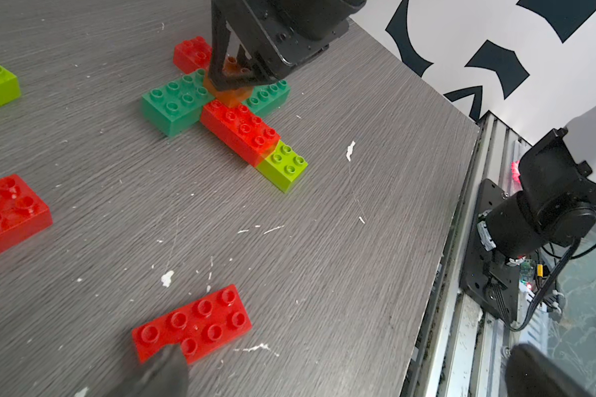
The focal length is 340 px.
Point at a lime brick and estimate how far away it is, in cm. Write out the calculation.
Position in the image: (283, 165)
Endpoints: (270, 181), (294, 152)
Size in the image = √((294 - 270)² + (181 - 152)²) = 38 px
Real size ≈ 3.5 cm
Depth = focal length × real size / size in the image = 340 × 3.5 / 38 = 31.3 cm
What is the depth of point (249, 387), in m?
0.224
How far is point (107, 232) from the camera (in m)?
0.235
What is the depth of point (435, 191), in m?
0.452
